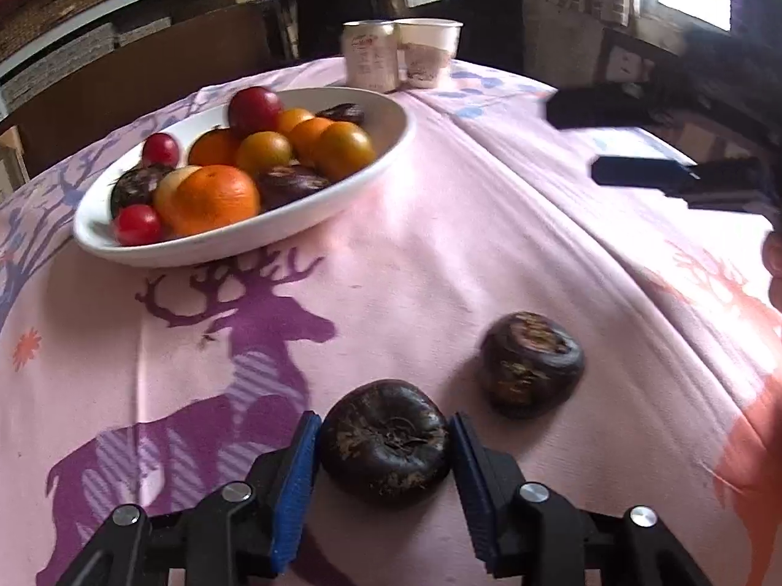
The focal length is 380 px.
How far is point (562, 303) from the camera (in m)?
0.163
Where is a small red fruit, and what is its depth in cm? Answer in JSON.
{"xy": [254, 109], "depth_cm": 20.3}
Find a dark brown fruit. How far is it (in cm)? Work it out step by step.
Location: (383, 438)
Endpoints: (342, 488), (431, 400)
Size in the image = sqrt((431 - 342)^2 + (488 - 400)^2) = 125 px
Real size ≈ 3.8 cm
Distance from the camera = focal length * real size / size in the image = 380 * 3.8 / 125 = 11.6 cm
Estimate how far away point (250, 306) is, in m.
0.172
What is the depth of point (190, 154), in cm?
21.7
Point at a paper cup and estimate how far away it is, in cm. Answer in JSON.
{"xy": [427, 42], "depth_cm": 32.3}
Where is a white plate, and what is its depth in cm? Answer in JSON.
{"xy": [390, 125], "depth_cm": 24.6}
